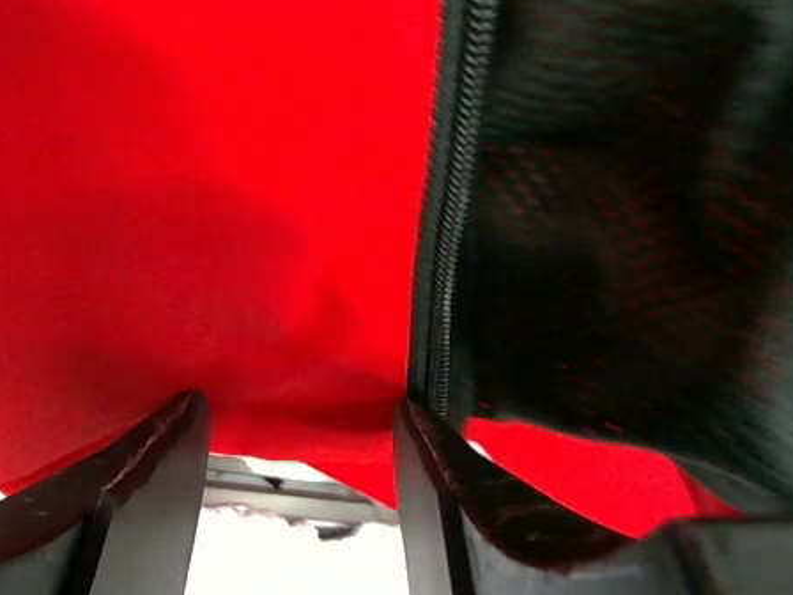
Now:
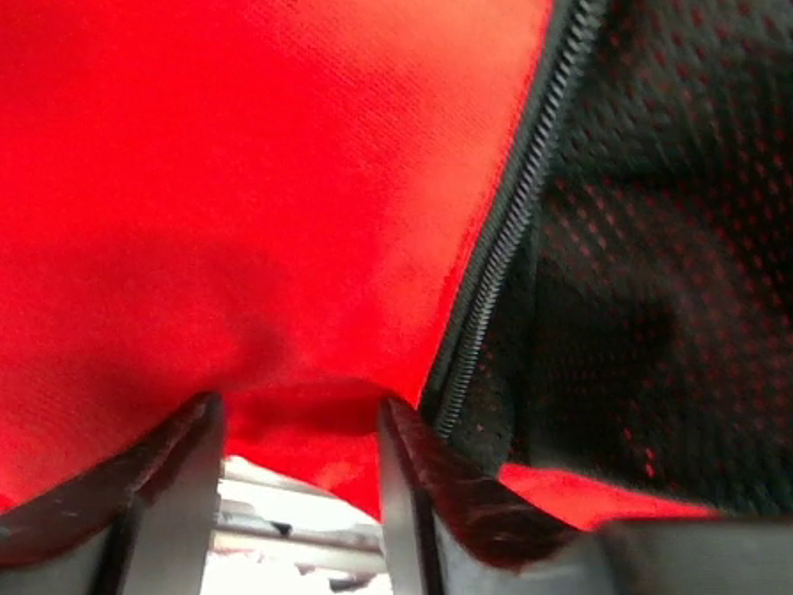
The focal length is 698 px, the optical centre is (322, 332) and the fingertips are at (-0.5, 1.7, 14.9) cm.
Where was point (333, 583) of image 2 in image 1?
[320, 532]
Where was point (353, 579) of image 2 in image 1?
[341, 528]
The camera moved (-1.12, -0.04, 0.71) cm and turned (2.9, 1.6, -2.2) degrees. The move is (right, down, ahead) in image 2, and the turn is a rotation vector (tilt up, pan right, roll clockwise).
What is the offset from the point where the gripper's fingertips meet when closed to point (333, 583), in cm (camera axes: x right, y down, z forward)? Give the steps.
Match in image 1: (320, 532)
Lens distortion: small
Without the rotation = (320, 532) rotated by (-2.9, -1.6, 2.2) degrees = (292, 570)
Shift in x = 292 - 333 = -41 px
Pixels from centre = 292 - 322 = -30 px
Depth = (focal length * move right - pixels from centre * move ahead) / shift = (698 * (-1.12) - (-30) * 0.71) / (-41) = (-781.76 - (-21.3)) / (-41) = -760.46 / (-41) = 18.5 cm
Right of the camera = (x - centre x) * depth / focal length = (333 - 322) * 18.5 / 698 = 0.3 cm
Down from the camera = (y - centre y) * depth / focal length = (583 - 332) * 18.5 / 698 = 6.7 cm
From the fingertips = (right, down, depth) - fingertips = (0.3, 6.7, 18.5) - (-0.5, 1.7, 14.9) = (0.8, 5.0, 3.6) cm
Would the fingertips close on that exact spot? no
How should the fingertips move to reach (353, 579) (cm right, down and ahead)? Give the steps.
Match in image 1: (341, 528)
Lens distortion: small
Without the rotation = (341, 528) rotated by (-2.9, -1.6, 2.2) degrees = (313, 567)
Shift in x = 313 - 353 = -40 px
Pixels from centre = 313 - 322 = -9 px
Depth = (focal length * move right - pixels from centre * move ahead) / shift = (698 * (-1.12) - (-9) * 0.71) / (-40) = (-781.76 - (-6.39)) / (-40) = -775.37 / (-40) = 19.4 cm
Right of the camera = (x - centre x) * depth / focal length = (353 - 322) * 19.4 / 698 = 0.9 cm
Down from the camera = (y - centre y) * depth / focal length = (579 - 332) * 19.4 / 698 = 6.9 cm
From the fingertips = (right, down, depth) - fingertips = (0.9, 6.9, 19.4) - (-0.5, 1.7, 14.9) = (1.4, 5.2, 4.5) cm
Would the fingertips close on that exact spot? no
